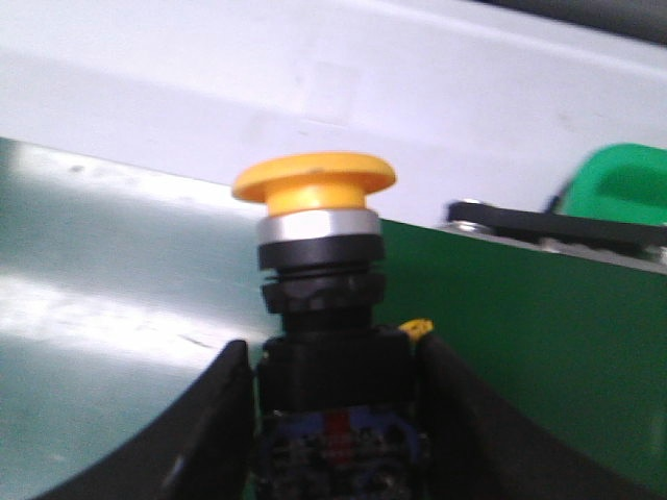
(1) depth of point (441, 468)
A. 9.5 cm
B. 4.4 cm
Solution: A
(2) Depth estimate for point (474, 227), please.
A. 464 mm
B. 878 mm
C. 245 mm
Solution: C
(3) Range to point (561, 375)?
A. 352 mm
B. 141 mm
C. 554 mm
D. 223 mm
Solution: D
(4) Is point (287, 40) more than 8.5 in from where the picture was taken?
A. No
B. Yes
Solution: B
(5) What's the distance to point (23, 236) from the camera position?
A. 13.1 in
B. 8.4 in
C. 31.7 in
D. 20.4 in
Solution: B
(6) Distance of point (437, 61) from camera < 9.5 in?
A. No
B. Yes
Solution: A
